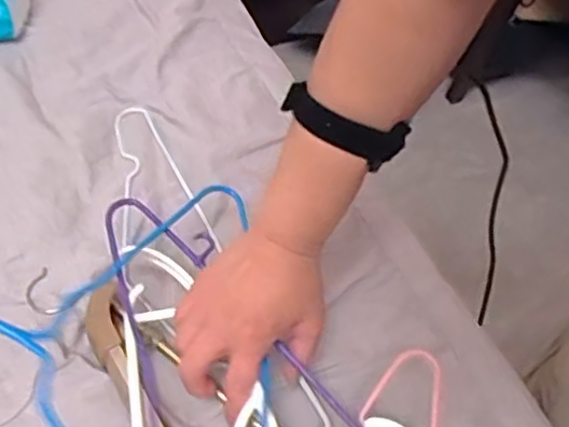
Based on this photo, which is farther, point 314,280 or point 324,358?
point 324,358

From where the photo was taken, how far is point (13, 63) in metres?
0.720

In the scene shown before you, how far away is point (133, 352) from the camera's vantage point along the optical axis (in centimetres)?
49.9

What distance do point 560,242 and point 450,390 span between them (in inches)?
37.14

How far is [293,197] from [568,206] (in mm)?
1150

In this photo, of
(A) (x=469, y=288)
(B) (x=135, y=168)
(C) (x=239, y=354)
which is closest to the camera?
(C) (x=239, y=354)

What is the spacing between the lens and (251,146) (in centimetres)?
69.1

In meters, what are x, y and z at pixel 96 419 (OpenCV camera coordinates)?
(-0.145, 0.160, 0.500)

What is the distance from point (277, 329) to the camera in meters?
0.478

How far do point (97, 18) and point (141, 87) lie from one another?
12.8 centimetres

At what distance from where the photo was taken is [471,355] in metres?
0.585

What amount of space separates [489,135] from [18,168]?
100.7cm

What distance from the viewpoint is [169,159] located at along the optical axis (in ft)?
2.203

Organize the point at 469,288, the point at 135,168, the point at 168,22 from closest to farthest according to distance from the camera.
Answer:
the point at 135,168, the point at 168,22, the point at 469,288

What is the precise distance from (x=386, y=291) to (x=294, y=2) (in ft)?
4.298

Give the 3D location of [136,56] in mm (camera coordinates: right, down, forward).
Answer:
(-167, -177, 739)

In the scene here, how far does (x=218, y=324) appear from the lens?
48.4 centimetres

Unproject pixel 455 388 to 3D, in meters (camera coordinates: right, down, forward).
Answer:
(0.137, 0.143, 0.561)

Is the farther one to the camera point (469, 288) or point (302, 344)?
point (469, 288)

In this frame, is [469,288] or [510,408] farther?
[469,288]

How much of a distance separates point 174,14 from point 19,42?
181mm

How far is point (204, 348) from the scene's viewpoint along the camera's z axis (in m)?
0.480

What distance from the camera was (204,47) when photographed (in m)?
0.769
